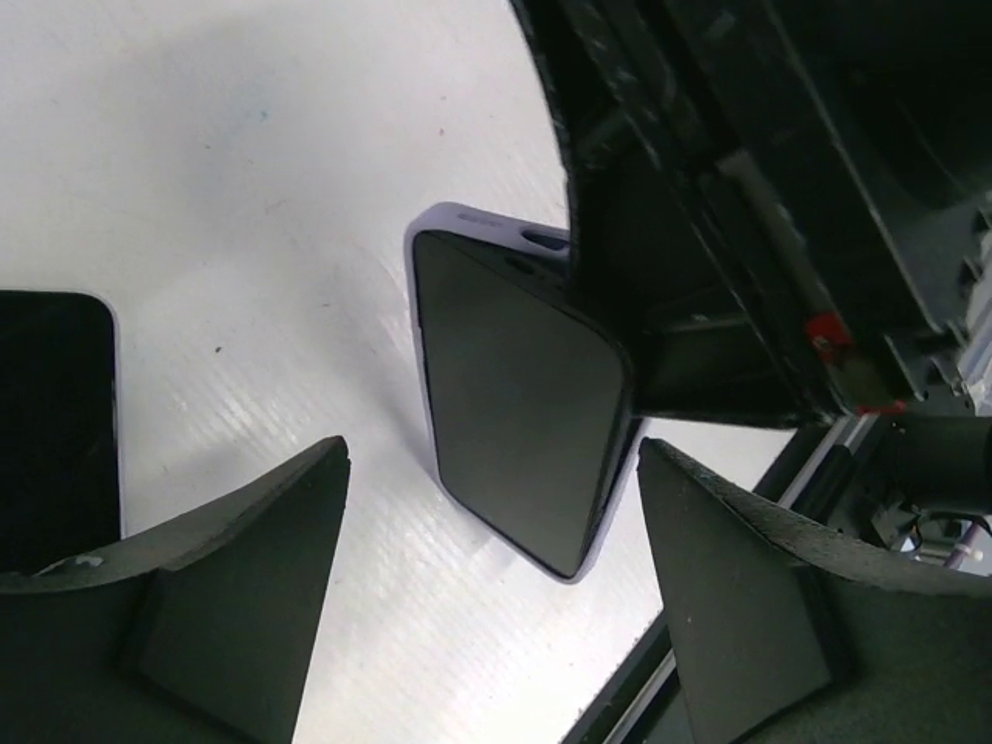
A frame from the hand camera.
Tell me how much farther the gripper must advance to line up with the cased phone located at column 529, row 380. 1.8 cm
